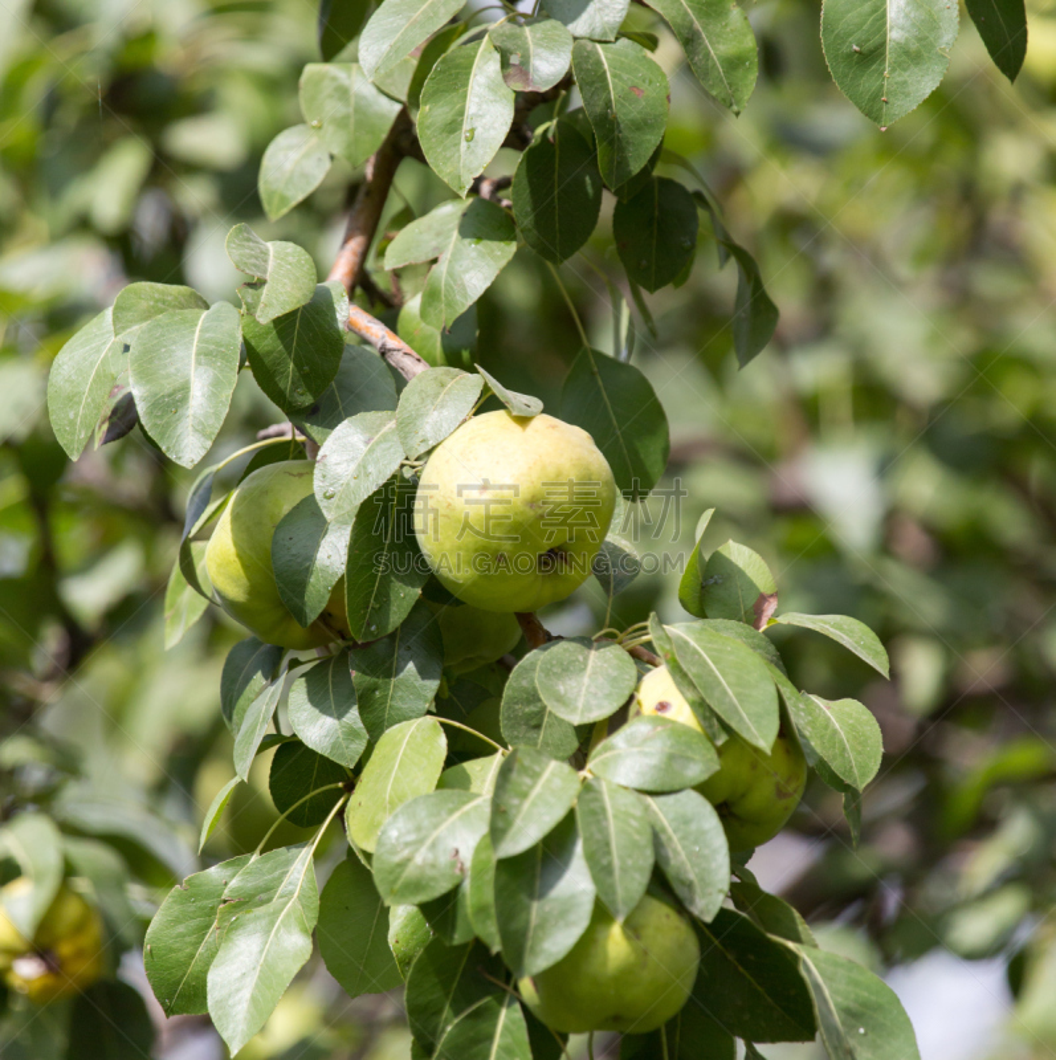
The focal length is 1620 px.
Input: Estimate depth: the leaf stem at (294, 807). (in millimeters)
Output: 540
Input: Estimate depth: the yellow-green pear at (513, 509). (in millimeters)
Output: 495
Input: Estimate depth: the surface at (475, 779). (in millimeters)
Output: 492
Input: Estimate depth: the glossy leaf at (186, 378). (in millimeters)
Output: 516
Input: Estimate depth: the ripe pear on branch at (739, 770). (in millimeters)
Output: 496
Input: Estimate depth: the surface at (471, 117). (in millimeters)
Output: 549
